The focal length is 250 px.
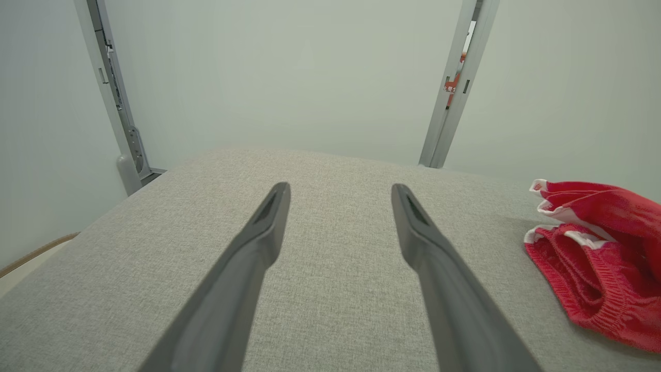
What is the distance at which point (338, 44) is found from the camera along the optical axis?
654mm

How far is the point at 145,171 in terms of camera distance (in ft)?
3.066

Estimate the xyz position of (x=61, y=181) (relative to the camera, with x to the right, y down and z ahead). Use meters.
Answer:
(-0.570, 0.010, 0.509)

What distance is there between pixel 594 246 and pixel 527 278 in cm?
6.5

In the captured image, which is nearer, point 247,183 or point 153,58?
point 247,183

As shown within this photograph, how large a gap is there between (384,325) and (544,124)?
30.09 inches

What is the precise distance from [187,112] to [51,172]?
39.4 centimetres

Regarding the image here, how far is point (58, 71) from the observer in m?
0.470

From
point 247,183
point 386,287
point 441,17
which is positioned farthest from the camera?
point 441,17

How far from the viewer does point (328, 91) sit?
2.351 feet

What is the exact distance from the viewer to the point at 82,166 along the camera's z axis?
551 millimetres

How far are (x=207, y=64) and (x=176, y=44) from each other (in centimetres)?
10.1

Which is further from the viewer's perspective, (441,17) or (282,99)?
(282,99)

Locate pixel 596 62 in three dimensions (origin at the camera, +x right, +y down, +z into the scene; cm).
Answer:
(65.8, -28.3, 58.4)

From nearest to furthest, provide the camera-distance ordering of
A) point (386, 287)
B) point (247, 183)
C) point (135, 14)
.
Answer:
1. point (386, 287)
2. point (247, 183)
3. point (135, 14)

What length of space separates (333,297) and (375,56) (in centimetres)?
61.5

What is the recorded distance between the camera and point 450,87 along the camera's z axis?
66.7cm

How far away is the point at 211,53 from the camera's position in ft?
2.325

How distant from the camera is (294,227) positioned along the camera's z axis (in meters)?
0.291

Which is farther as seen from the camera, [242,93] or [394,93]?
[242,93]

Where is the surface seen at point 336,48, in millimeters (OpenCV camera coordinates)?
(18, -338, 659)

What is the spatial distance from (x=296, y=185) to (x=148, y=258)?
19.3 centimetres

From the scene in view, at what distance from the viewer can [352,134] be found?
76.7 centimetres
